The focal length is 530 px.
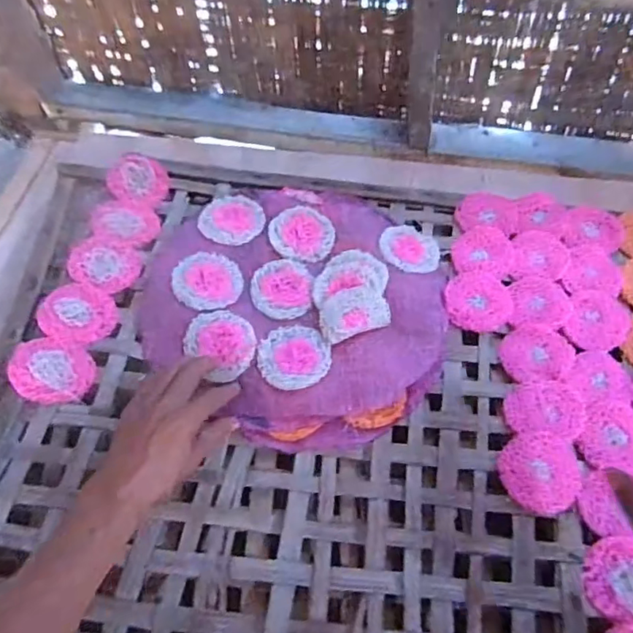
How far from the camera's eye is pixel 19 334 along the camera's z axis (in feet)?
2.000

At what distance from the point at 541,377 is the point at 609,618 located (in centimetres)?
23.3

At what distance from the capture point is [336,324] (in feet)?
1.893

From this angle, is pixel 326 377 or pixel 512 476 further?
pixel 326 377

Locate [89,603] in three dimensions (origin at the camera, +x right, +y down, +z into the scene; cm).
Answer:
(-18.8, 23.9, 43.1)

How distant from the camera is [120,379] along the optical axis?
0.569 meters

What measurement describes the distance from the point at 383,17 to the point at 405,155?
0.214m

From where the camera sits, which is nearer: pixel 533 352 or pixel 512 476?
pixel 512 476

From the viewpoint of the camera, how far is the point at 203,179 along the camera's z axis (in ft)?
2.389

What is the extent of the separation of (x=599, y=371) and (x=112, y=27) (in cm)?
93.6

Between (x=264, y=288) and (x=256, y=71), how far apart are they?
529mm

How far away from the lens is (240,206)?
68.1 cm

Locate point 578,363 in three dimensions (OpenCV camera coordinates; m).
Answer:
(0.288, 0.053, 0.560)

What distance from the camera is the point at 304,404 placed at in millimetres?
542

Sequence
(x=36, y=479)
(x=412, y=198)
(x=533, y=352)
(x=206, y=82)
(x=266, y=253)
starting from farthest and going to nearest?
(x=206, y=82) > (x=412, y=198) > (x=266, y=253) > (x=533, y=352) > (x=36, y=479)

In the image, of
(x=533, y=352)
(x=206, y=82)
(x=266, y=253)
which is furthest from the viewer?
(x=206, y=82)

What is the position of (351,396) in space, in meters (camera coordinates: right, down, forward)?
(0.037, 0.085, 0.543)

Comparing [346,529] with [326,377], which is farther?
[326,377]

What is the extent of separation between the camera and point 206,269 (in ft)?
2.046

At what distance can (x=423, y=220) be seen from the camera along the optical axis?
0.697 meters

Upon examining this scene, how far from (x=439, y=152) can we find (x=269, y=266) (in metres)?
0.467

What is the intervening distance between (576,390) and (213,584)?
408 mm

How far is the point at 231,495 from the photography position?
19.92 inches
